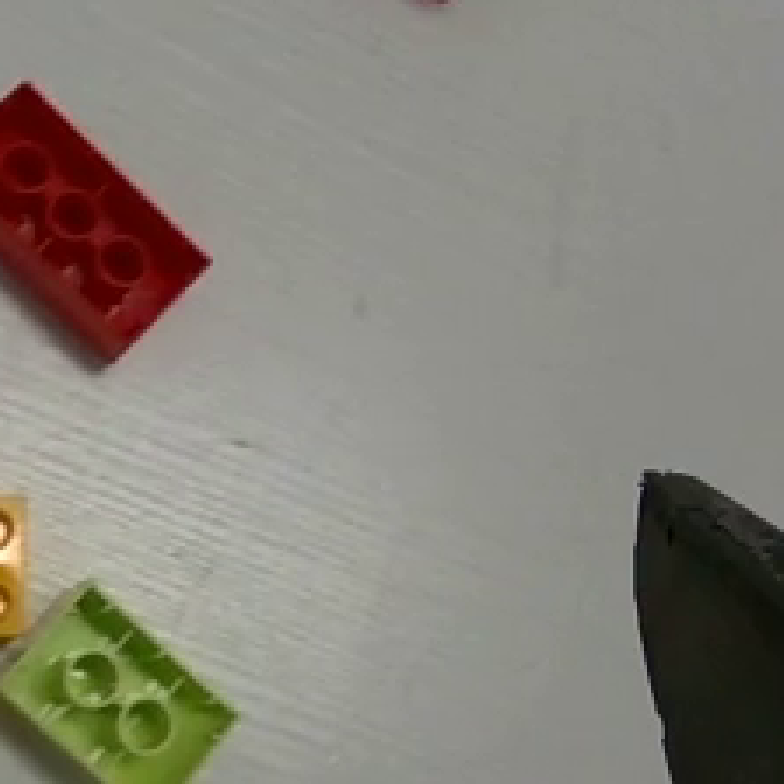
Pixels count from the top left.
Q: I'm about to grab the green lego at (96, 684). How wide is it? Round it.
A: Something like 3 centimetres.
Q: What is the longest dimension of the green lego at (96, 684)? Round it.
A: About 5 centimetres, I think.
